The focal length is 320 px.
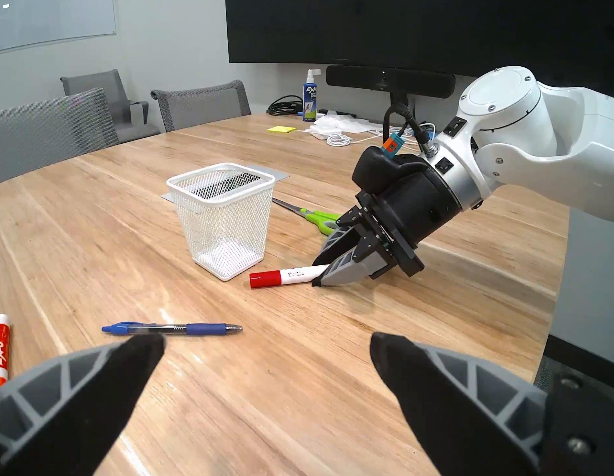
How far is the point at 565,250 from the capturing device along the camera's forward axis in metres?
0.47

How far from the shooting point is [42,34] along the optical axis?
167.1 centimetres

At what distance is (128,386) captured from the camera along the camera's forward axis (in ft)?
0.27

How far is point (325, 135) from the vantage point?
0.98m

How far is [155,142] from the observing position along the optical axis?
0.94m

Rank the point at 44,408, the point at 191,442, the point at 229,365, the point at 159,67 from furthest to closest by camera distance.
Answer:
1. the point at 159,67
2. the point at 229,365
3. the point at 191,442
4. the point at 44,408

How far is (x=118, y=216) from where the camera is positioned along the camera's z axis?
19.56 inches

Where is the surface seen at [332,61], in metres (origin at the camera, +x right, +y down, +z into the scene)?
(0.105, -0.664, 1.177)

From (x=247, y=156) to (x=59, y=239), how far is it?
499 mm

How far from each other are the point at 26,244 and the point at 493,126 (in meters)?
0.63

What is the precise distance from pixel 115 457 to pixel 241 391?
106 millimetres

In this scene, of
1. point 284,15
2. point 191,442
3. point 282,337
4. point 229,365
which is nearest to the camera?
point 191,442

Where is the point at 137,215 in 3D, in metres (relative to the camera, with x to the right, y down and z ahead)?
(-0.285, -0.040, 0.500)

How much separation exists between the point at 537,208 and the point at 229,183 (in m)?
0.59

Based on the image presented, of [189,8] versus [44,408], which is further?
[189,8]

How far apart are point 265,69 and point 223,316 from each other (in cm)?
149.0

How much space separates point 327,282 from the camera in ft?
1.18

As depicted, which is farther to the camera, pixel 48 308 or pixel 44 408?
pixel 48 308

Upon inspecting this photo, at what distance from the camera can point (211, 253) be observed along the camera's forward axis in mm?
343

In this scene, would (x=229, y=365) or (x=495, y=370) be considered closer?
(x=495, y=370)

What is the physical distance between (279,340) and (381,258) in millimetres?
130

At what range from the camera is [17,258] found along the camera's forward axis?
376 millimetres

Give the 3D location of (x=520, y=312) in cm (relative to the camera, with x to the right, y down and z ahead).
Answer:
(24.3, 8.2, 34.7)
